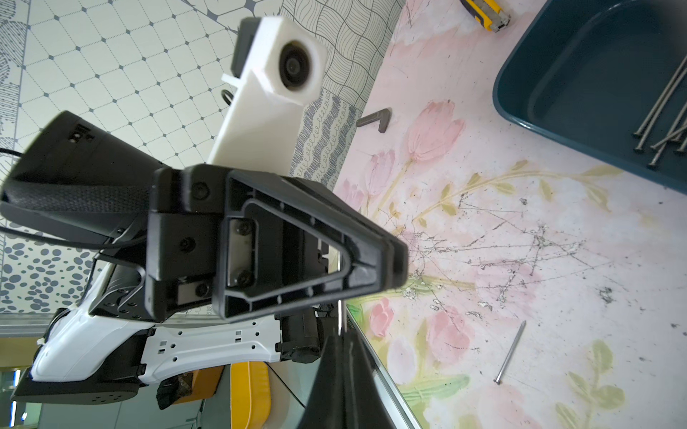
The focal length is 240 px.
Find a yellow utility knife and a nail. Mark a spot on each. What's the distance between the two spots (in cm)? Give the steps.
Yellow utility knife: pixel (492, 16), depth ≈ 35.9 cm
Nail: pixel (497, 380), depth ≈ 27.7 cm
Difference in the image plane ≈ 45.6 cm
Depth difference = 35.9 - 27.7 = 8.2 cm
Total distance = sqrt(difference in the image plane^2 + depth difference^2) = sqrt(45.6^2 + 8.2^2) = 46.3 cm
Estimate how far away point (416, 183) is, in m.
0.435
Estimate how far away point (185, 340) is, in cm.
37.1
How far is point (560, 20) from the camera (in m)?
0.261
